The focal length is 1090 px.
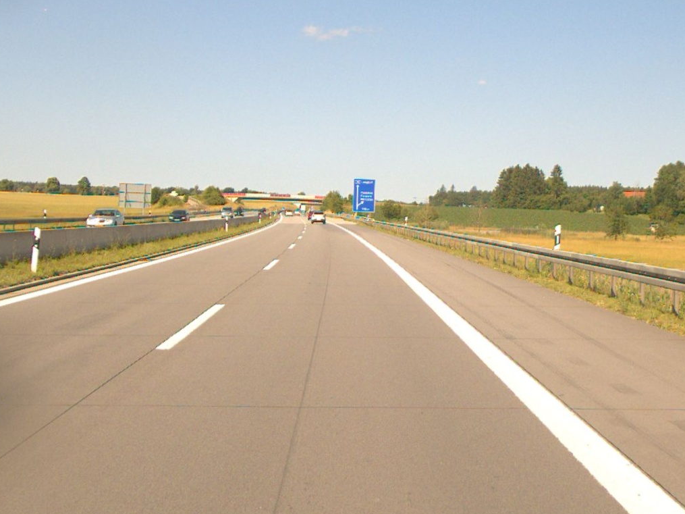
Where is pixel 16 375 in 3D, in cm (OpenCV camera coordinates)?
(-304, 105, 1029)

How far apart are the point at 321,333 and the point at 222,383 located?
418cm

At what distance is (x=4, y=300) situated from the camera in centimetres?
1895

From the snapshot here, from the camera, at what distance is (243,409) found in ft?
28.3

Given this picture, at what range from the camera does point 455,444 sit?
7.36 metres

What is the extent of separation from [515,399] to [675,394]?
4.82 feet

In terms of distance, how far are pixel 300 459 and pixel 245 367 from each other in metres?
4.08

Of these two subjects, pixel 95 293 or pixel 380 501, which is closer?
pixel 380 501

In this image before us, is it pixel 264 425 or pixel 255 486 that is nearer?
pixel 255 486

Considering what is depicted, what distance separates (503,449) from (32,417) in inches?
139

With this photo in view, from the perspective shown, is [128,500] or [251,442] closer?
[128,500]

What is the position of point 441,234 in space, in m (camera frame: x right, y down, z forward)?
(4.80, -1.07, 52.56)

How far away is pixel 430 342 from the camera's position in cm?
1310

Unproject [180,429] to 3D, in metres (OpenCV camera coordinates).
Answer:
(-1.15, 1.16, 7.81)

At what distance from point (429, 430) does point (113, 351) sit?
17.5 ft

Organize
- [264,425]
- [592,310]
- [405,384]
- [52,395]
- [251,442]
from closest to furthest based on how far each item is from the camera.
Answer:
[251,442] → [264,425] → [52,395] → [405,384] → [592,310]

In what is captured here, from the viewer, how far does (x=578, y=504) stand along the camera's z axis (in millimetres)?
5894

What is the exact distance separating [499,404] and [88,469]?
142 inches

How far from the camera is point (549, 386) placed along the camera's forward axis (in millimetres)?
9826

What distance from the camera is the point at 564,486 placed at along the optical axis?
616 centimetres

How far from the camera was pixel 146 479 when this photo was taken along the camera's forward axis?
641 centimetres

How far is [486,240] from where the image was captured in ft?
125

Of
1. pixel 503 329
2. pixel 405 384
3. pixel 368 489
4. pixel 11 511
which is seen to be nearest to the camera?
pixel 11 511
